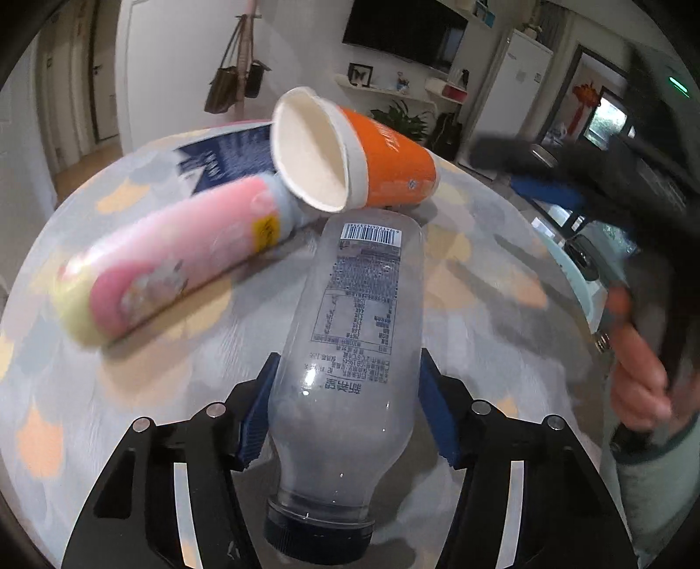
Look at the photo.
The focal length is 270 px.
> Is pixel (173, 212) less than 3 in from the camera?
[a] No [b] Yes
[a] No
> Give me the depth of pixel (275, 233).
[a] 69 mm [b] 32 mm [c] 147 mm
[c] 147 mm
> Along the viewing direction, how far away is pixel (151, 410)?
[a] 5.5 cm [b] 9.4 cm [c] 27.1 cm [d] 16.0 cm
[b] 9.4 cm
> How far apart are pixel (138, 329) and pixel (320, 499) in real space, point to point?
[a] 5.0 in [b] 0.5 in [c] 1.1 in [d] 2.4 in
[a] 5.0 in
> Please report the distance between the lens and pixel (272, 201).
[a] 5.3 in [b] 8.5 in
[a] 5.3 in
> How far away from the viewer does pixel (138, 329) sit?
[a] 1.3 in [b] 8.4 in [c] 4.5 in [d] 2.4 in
[c] 4.5 in
